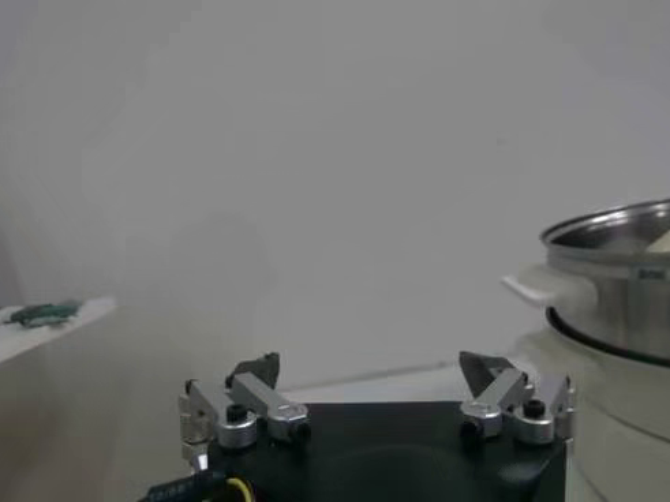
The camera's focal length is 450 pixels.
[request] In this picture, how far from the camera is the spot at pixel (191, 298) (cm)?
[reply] 72.8 cm from the camera.
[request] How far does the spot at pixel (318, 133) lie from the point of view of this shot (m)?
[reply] Maybe 0.673 m.
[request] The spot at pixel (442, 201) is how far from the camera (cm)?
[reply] Approximately 66.5 cm.
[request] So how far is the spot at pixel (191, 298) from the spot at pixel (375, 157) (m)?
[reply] Somewhere around 0.366 m.
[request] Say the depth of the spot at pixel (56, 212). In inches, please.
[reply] Maybe 29.1 in.
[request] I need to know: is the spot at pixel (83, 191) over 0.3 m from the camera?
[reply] Yes.
